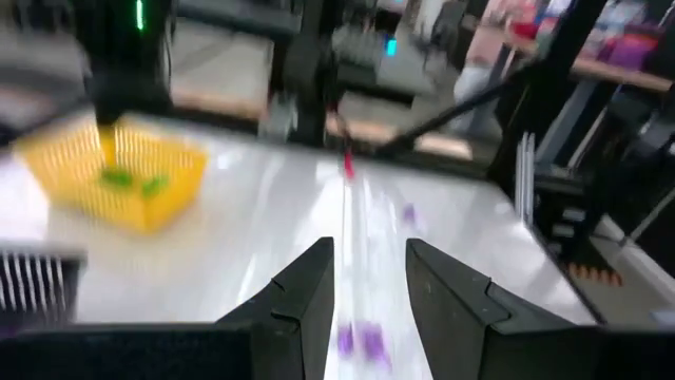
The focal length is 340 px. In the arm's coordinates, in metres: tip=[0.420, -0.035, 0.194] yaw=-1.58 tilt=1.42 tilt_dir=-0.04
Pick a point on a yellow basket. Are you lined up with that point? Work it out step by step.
Yellow basket: pixel (64, 157)
Where the gripper would land if lowered straight down: below the image
Offset right in the image ≈ -0.294 m
Offset up in the image ≈ 0.258 m
Image right, in the arm's axes = (cos(yaw), sin(yaw)) = (cos(-1.58), sin(-1.58)) = (-0.009, -1.000)
Image up, in the arm's axes = (-sin(yaw), cos(yaw)) = (1.000, -0.009)
Move = offset right × image right + offset up × image up = -0.294 × (-0.009, -1.000) + 0.258 × (1.000, -0.009) = (0.261, 0.292) m
New position = tip + move = (0.420, -0.035) + (0.261, 0.292) = (0.681, 0.257) m
Length of the move = √(0.261² + 0.292²) = 0.392 m
Lined up (within 0.02 m)? 0.392 ≥ 0.02, so no
